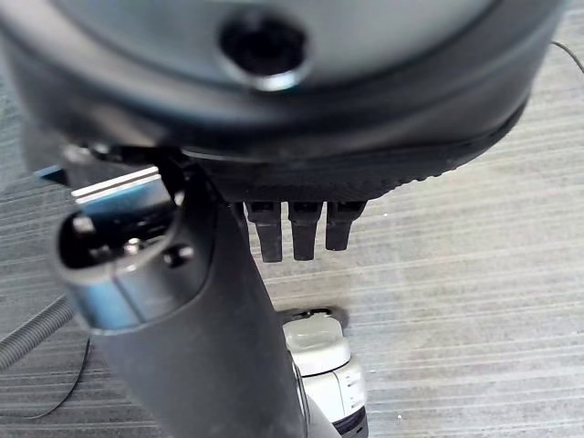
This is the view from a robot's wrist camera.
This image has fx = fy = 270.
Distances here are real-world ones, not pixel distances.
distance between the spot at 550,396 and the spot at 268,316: 27 in
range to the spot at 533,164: 22 in
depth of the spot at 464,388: 20 in
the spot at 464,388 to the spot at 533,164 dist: 18 in
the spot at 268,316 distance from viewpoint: 3 in
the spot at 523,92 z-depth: 3 in
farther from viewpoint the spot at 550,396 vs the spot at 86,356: the spot at 86,356
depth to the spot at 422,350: 21 in
